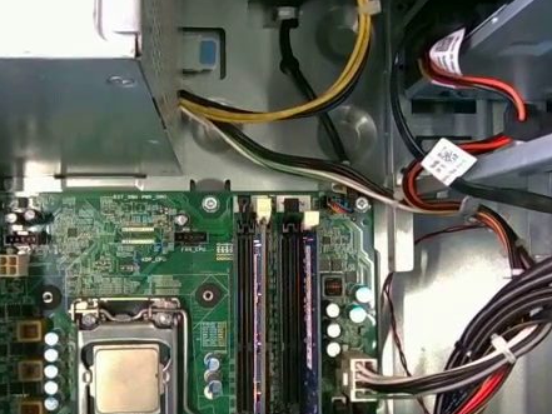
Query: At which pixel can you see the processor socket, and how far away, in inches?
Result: <132, 379>, 8.6 in
